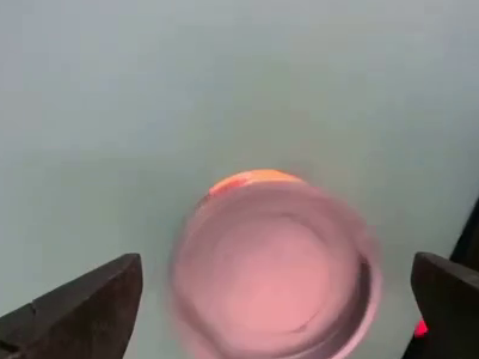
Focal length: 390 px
### From the wrist camera view, how far is the lone can at (275, 277) from the fingertips (cm)? Don't use digits.
Two centimetres.

